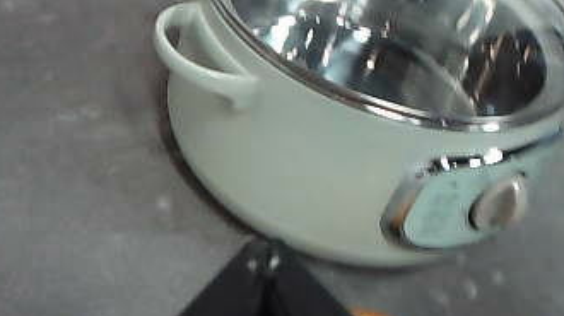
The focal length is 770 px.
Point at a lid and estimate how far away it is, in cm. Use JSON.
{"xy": [375, 0], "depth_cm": 46.4}
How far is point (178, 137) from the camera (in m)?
0.482
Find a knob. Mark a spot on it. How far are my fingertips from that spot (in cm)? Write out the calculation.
Where the fingertips would meet: pixel (263, 265), depth ≈ 13.3 cm
Knob: pixel (499, 205), depth ≈ 41.2 cm
Forward = object depth − fingertip depth = 41.2 − 13.3 = 27.9 cm
Right of the fingertips ≈ 12.5 cm
Down from the fingertips ≈ 2.5 cm
Total distance = √(forward² + right² + down²) = √(27.9² + 12.5² + 2.5²) = 30.7 cm
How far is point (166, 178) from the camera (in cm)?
49.8
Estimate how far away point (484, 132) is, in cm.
38.7
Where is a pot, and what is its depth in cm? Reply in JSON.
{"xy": [405, 120], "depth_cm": 37.7}
